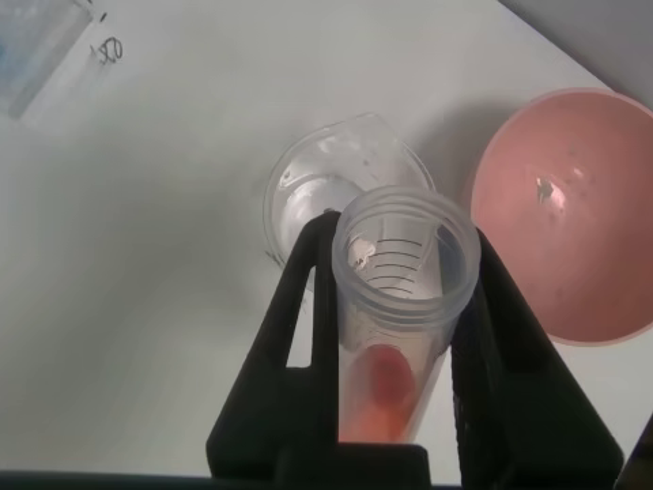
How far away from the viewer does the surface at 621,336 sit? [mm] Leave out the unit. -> 241
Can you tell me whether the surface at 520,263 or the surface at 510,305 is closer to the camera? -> surface at 510,305
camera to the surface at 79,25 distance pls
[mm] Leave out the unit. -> 286
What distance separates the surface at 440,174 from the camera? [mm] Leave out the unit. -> 310
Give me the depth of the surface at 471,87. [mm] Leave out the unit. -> 314
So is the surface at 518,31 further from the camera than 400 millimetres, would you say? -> no
